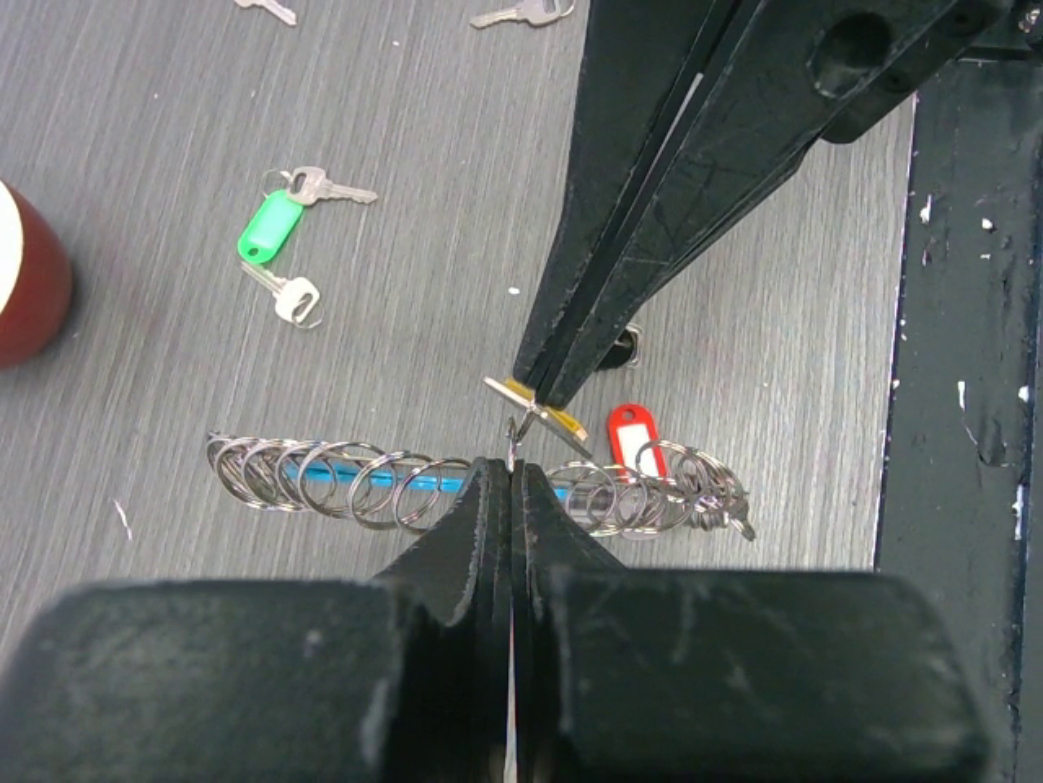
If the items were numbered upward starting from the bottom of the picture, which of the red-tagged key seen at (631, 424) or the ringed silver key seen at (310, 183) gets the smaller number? the red-tagged key
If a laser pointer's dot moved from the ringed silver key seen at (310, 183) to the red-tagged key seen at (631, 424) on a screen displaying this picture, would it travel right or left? right
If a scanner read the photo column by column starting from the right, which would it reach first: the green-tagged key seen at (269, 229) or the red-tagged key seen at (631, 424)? the red-tagged key
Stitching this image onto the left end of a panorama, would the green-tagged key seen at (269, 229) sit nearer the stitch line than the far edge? no
